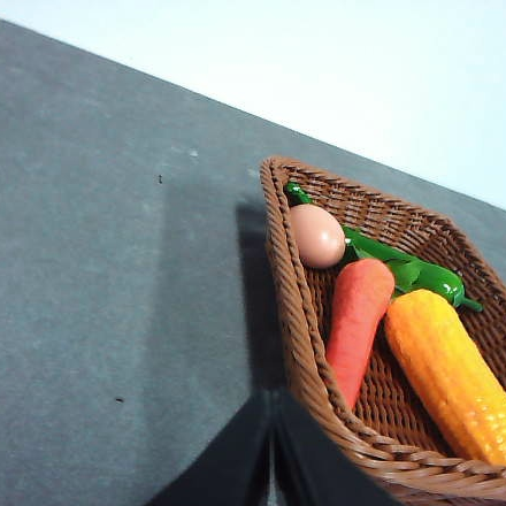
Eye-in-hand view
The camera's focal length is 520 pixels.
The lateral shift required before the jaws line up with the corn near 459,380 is 10.6 centimetres to the right.
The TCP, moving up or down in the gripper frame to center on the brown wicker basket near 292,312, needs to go 3.9 centimetres down.
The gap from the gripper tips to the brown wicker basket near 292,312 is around 14.3 centimetres.
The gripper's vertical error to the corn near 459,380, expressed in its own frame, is 8.9 centimetres down.
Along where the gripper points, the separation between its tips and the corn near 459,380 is 15.5 centimetres.
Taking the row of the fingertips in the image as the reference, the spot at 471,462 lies below it.
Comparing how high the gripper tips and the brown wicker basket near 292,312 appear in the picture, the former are lower.
